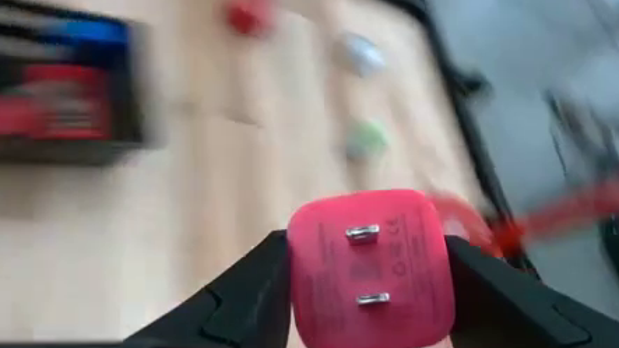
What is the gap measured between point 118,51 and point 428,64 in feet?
1.566

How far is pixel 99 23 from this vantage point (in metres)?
0.318

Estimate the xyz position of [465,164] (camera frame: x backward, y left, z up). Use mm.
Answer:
(-607, -212, 13)

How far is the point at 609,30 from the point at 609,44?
0.139m

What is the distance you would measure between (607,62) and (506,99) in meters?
1.634

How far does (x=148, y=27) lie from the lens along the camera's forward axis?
1.394 ft

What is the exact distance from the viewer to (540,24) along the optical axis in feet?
13.571

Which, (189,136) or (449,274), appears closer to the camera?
(449,274)

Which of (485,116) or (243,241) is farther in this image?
(485,116)

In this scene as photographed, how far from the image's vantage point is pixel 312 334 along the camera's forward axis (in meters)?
0.092

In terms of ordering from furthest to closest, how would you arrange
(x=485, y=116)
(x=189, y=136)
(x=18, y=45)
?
(x=485, y=116) > (x=189, y=136) > (x=18, y=45)

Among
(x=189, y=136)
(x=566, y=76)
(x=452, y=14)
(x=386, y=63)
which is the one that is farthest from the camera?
(x=566, y=76)

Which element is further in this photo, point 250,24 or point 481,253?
point 250,24

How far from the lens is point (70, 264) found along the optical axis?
293 millimetres

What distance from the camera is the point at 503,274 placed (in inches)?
3.15

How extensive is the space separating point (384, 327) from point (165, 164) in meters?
0.306

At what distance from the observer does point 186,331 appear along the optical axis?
62 millimetres

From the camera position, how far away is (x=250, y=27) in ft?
1.578

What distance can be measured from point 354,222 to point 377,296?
0.051 ft

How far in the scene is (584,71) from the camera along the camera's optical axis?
4.004m

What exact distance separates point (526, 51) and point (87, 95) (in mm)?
3943

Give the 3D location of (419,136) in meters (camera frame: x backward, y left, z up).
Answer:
(-0.578, -0.142, 0.048)

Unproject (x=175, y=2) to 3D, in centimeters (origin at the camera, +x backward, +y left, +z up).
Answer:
(-45.9, 13.4, 17.2)
